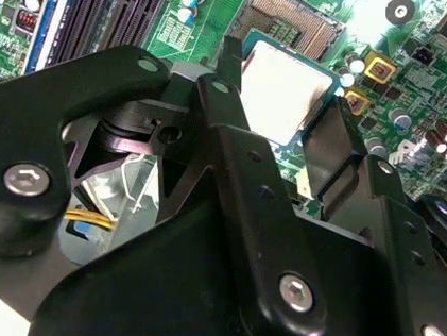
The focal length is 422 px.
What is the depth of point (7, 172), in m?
0.06
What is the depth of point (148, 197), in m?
0.20
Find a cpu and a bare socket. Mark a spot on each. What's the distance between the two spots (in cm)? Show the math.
Cpu: at (282, 88), depth: about 14.6 cm
Bare socket: at (294, 12), depth: about 17.4 cm
Gap in the image plane: about 3.4 cm
Depth gap = 17.4 - 14.6 = 2.8 cm
Total distance = sqrt(gap in the image plane^2 + depth gap^2) = sqrt(3.4^2 + 2.8^2) = 4.4 cm
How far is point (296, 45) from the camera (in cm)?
18.1
